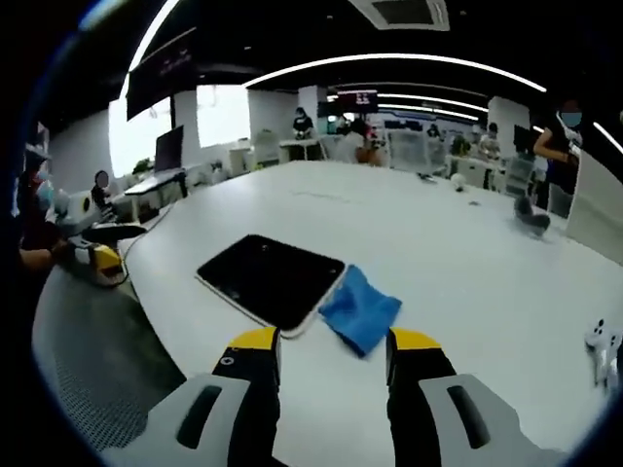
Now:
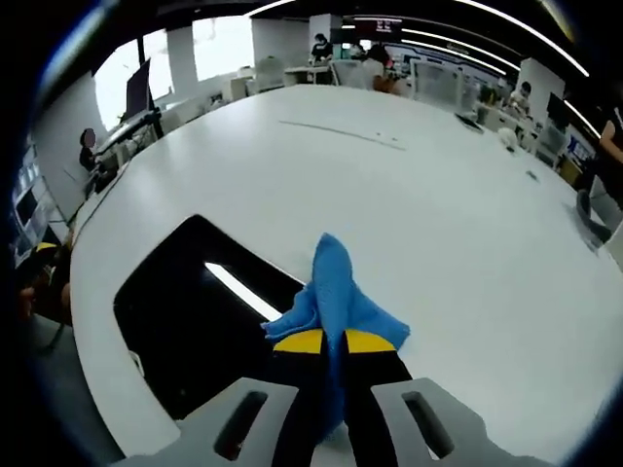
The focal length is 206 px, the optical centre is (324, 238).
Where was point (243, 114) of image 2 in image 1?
[260, 185]
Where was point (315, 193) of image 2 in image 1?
[317, 226]
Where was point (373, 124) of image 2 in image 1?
[350, 191]
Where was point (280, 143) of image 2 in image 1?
[293, 204]
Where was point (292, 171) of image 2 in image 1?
[303, 218]
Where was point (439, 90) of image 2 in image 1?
[413, 154]
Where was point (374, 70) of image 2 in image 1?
[355, 143]
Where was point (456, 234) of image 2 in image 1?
[390, 237]
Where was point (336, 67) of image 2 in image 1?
[324, 142]
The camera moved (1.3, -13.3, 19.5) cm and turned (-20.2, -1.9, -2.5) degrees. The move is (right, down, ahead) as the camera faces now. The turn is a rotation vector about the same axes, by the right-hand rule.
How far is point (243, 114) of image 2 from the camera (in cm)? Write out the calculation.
In image 1: (260, 185)
Lens distortion: too large to triangulate
Depth ≈ 50.3 cm
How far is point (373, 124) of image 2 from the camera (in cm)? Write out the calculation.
In image 1: (350, 191)
Lens distortion: too large to triangulate
Depth ≈ 40.0 cm
